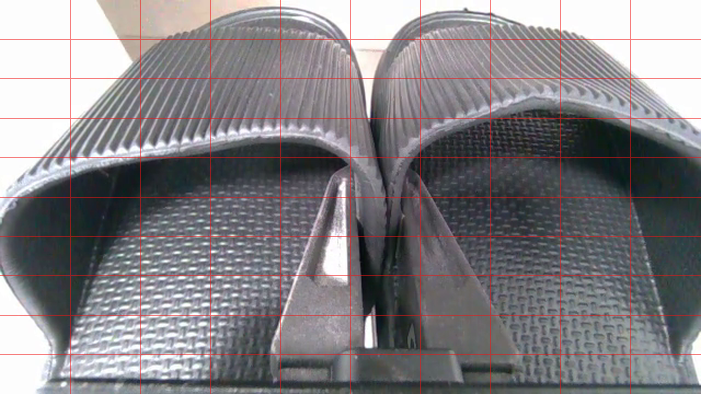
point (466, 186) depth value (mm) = 141
